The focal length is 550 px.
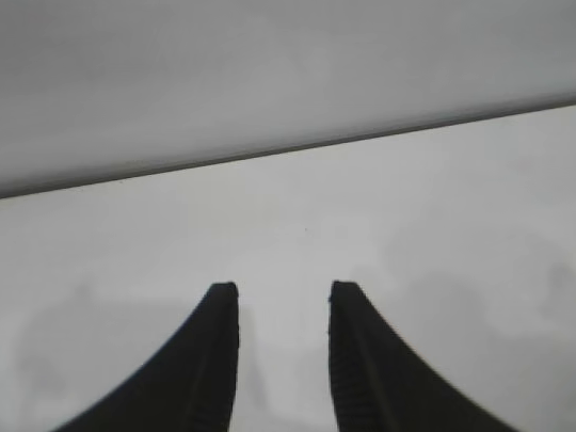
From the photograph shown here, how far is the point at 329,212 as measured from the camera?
0.963 feet

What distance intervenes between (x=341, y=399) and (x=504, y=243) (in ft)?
0.720

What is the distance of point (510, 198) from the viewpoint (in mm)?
309

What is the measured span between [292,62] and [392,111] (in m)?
0.089

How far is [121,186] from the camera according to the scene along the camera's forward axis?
284 millimetres

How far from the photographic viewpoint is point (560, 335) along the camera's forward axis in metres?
0.286

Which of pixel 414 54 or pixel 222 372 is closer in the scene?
pixel 222 372

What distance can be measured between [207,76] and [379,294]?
0.452 feet

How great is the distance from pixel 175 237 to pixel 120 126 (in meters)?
0.061

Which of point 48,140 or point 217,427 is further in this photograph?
point 48,140

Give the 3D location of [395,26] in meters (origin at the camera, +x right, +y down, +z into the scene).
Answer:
(0.047, -0.083, 0.239)

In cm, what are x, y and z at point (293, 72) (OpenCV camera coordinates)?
(0.3, -6.7, 25.3)

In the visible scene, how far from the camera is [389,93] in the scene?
293 mm

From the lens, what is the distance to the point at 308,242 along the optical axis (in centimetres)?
28.7

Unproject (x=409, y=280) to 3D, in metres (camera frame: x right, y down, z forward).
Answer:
(0.063, 0.033, 0.287)

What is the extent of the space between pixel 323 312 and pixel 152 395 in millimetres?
206

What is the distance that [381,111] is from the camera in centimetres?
31.1

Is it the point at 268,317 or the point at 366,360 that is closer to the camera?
the point at 366,360

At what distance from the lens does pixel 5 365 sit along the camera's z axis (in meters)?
0.256

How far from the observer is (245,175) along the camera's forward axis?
29.5 centimetres
